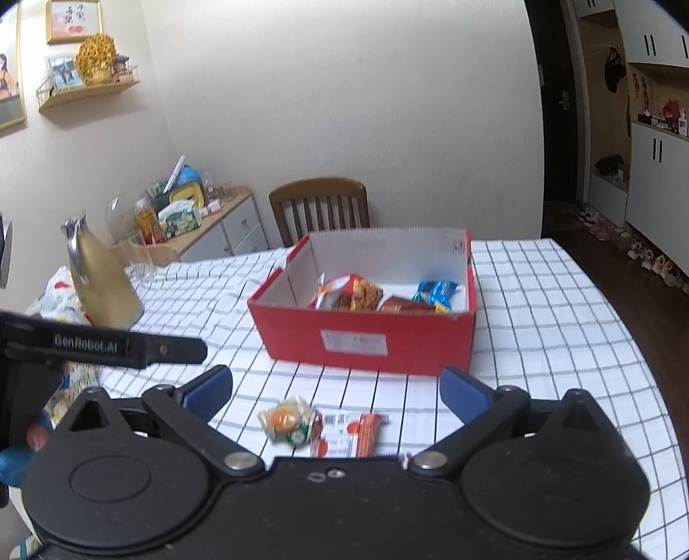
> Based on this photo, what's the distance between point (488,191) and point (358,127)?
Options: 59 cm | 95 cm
59 cm
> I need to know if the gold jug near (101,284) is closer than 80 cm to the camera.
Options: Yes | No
Yes
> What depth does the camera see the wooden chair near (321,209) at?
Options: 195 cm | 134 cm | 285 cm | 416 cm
134 cm
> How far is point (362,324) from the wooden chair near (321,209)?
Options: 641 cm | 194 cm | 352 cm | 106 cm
106 cm
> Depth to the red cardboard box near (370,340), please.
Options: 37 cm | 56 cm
37 cm
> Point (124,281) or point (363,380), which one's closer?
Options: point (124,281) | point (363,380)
point (363,380)
